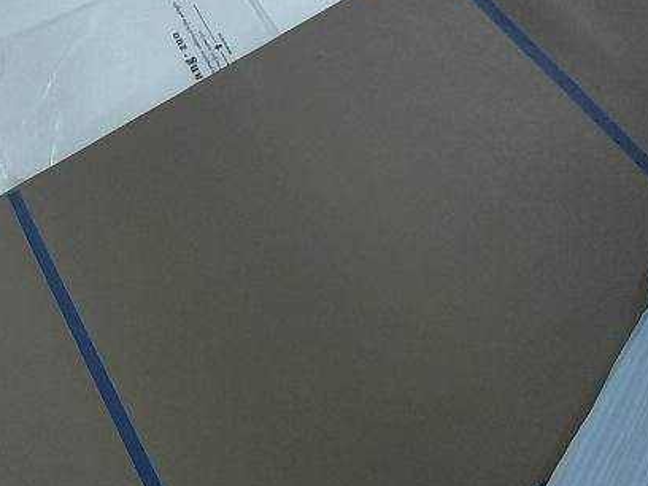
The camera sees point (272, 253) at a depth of 536 millimeters.
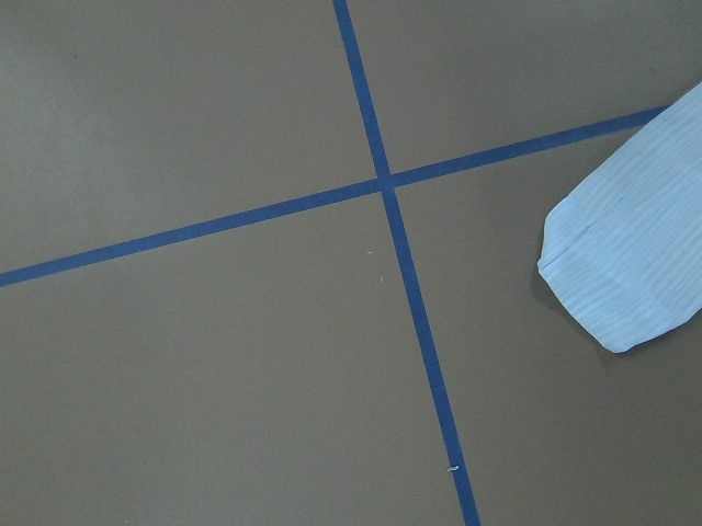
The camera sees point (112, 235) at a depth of 382 millimeters.
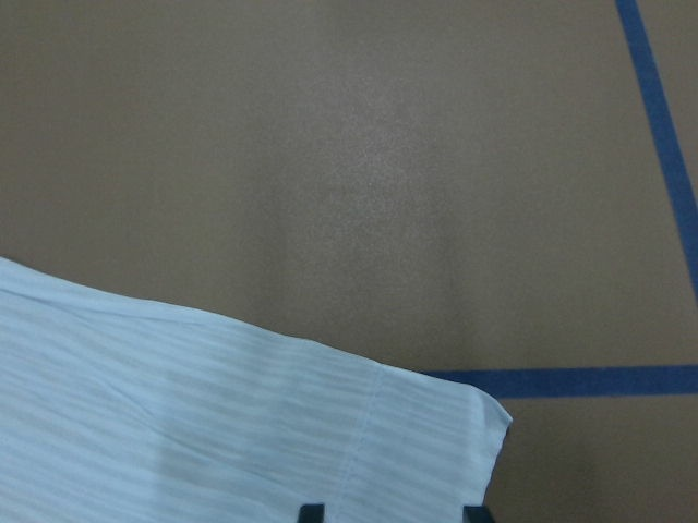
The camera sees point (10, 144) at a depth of 221 millimeters.
